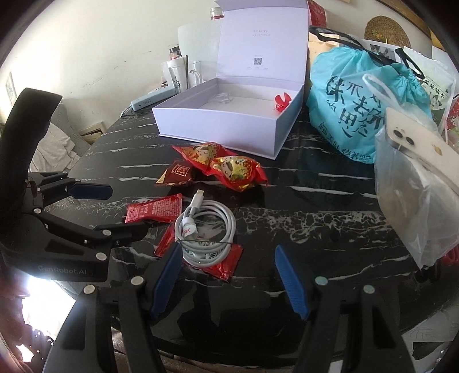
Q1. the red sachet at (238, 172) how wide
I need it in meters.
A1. 0.037 m.

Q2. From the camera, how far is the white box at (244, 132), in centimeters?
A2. 21.9 cm.

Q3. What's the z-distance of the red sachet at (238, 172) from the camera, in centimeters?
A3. 17.6 cm.

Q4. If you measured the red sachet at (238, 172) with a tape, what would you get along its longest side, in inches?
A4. 2.2 in.

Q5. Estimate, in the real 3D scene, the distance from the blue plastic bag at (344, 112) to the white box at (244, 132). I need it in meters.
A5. 0.139 m.

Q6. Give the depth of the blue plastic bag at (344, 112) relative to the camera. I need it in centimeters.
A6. 16.8 cm.

